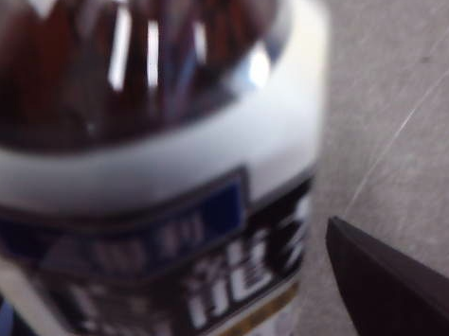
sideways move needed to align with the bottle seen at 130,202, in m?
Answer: left: 0.010
